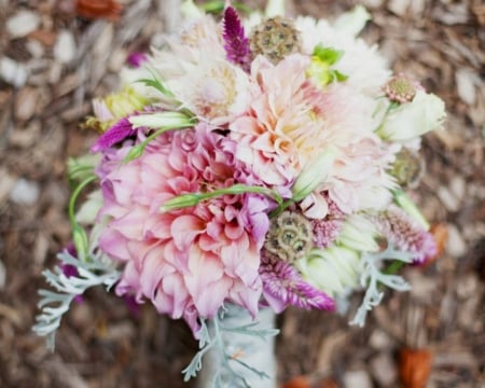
The real width of the wood chip seen at [23, 24] is roughly 22 millimeters.
The span of the white flower seen at [414, 119] along its longest direction is 49 millimeters.
The distance from the camera to the pale pink dahlia seen at [183, 236] is 746 millimeters.
The estimated width of the pale pink dahlia seen at [183, 236] is 119 millimeters.
Between the white flower seen at [414, 119] and the wood chip seen at [23, 24], the nearer to the camera turns out to be the white flower.
